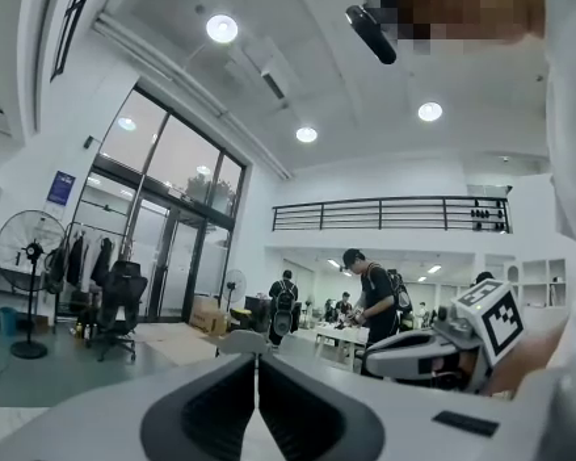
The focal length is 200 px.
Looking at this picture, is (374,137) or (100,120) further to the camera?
(374,137)

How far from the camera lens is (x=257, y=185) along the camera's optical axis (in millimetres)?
5690

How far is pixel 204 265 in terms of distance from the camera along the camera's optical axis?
422.7 cm

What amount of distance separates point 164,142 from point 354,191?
4708 millimetres

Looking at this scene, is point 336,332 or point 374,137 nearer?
point 336,332

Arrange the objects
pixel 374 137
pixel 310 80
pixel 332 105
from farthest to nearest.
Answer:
pixel 374 137 → pixel 332 105 → pixel 310 80

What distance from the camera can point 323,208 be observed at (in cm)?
553.6

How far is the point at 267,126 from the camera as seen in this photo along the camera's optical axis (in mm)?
4998

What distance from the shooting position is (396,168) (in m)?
5.04

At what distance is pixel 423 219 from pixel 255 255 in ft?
14.08

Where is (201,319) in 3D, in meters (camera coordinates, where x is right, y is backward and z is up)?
(-1.713, -3.462, -1.781)

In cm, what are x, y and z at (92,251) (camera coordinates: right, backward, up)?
(-265.5, -193.8, -20.0)

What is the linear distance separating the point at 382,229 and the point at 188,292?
468.5 centimetres

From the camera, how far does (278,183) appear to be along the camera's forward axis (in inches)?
261.72

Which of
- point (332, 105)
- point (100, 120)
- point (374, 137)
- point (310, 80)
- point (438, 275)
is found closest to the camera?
point (100, 120)

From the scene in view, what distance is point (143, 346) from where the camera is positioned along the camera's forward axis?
195.9 cm

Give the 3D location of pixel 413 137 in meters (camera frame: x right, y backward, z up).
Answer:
(3.147, -4.521, 2.354)

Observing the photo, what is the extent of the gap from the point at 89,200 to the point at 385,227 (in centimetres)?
593.6

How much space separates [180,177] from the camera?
3.84m

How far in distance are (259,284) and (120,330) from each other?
405.6 centimetres

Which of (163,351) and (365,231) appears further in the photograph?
(365,231)

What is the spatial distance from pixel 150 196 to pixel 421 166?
247.67 inches

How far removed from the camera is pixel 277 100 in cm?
428.7
